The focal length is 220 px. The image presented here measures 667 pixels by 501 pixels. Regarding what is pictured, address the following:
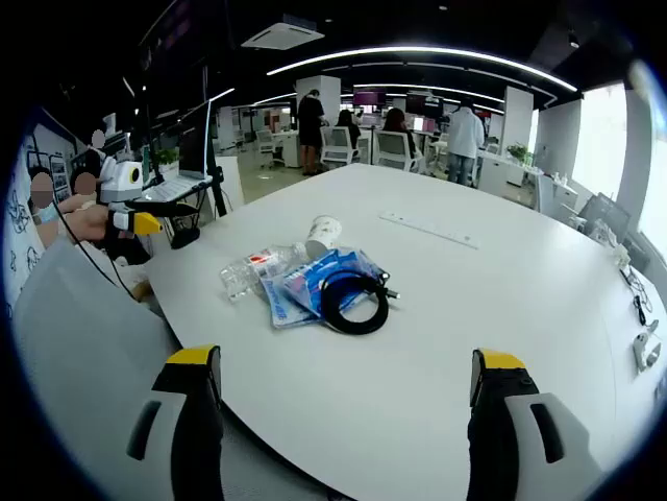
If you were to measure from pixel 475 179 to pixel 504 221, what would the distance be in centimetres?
243.7

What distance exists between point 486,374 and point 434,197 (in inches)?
32.10

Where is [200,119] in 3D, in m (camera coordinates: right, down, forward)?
(-0.433, -0.408, 0.470)

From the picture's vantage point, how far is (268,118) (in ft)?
15.431

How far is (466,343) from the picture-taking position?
280 millimetres

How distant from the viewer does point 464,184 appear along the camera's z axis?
2425mm

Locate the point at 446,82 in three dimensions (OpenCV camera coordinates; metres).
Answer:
(2.619, -4.320, 3.841)

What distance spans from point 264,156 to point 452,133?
13.036 ft

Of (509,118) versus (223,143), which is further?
(223,143)

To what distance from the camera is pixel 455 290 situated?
378 mm

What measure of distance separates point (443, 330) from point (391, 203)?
0.509m

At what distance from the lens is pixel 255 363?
263 millimetres

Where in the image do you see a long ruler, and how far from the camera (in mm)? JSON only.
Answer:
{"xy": [428, 231], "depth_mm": 561}

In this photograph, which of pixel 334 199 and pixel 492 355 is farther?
pixel 334 199

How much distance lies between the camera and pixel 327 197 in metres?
0.760

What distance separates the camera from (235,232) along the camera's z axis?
1.866 ft

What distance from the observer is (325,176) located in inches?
38.75
